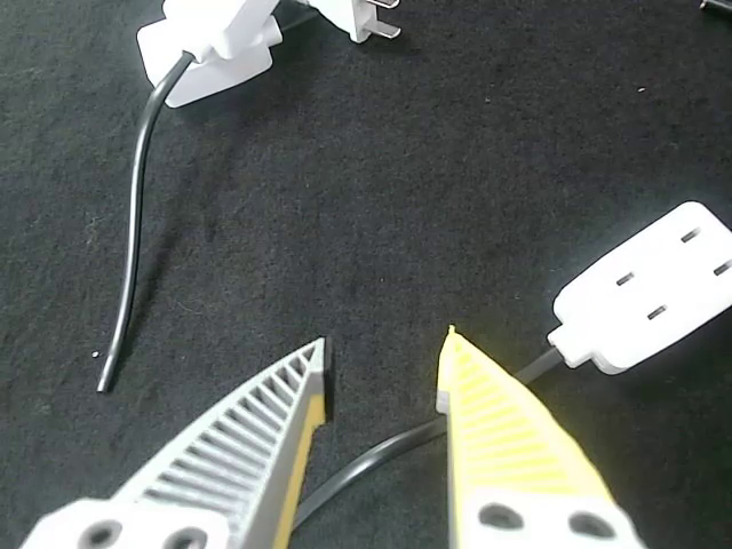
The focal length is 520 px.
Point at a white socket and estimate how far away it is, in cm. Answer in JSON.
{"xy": [652, 297], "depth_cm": 13.1}
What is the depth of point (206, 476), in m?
0.085
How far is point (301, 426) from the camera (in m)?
0.104
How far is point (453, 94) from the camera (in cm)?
17.6
